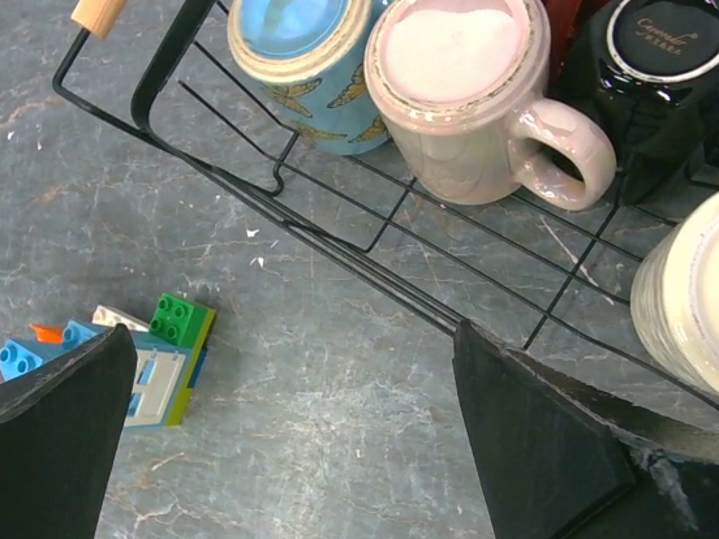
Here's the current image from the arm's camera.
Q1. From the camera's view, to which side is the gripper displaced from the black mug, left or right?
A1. left

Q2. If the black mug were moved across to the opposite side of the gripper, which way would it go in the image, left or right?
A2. left

